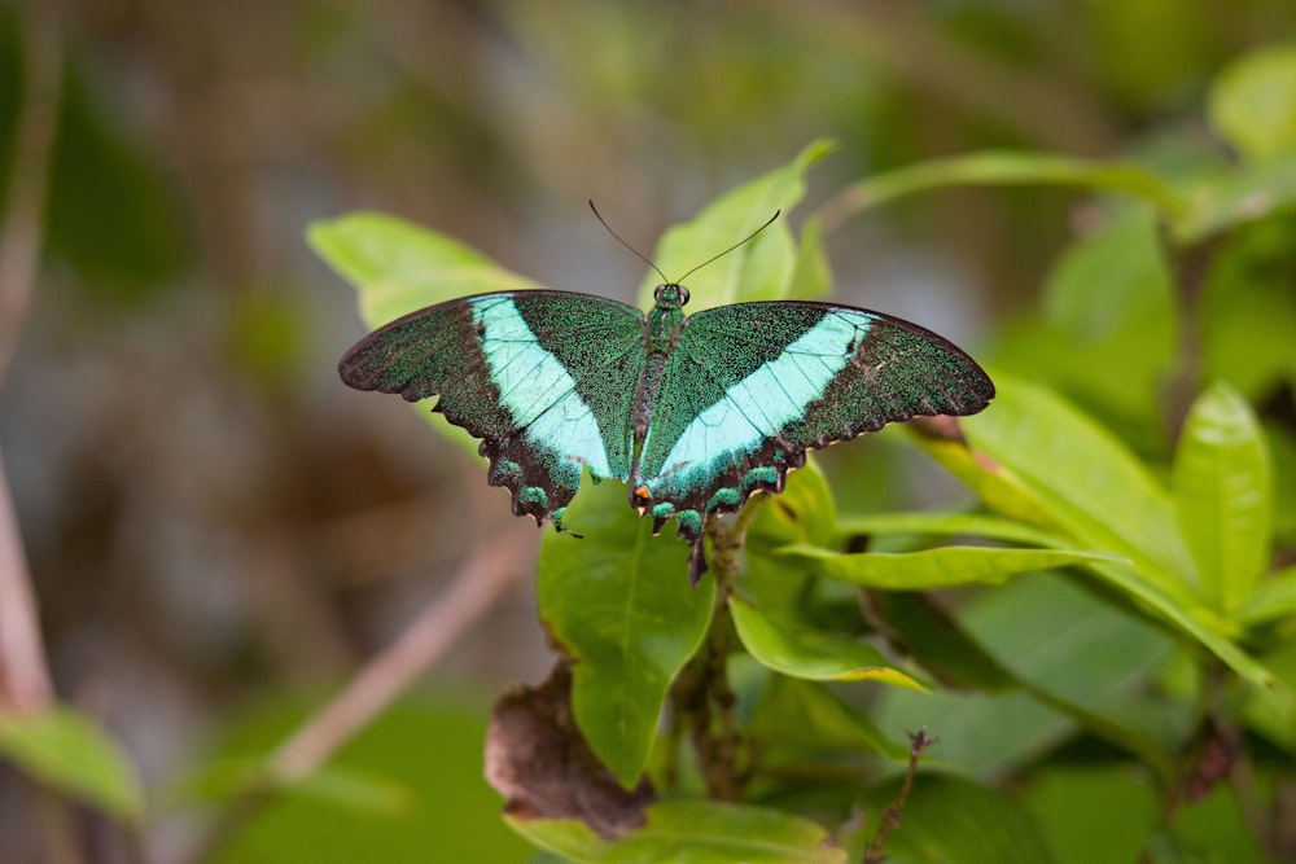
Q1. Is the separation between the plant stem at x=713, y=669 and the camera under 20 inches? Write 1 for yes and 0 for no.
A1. 1

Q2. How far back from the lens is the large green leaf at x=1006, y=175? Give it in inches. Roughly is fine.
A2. 11 inches

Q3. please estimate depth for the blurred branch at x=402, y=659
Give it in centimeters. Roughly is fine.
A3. 36 centimeters

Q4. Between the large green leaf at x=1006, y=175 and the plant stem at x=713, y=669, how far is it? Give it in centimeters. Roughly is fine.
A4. 9 centimeters

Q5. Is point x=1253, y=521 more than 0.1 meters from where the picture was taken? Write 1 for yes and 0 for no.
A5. 1

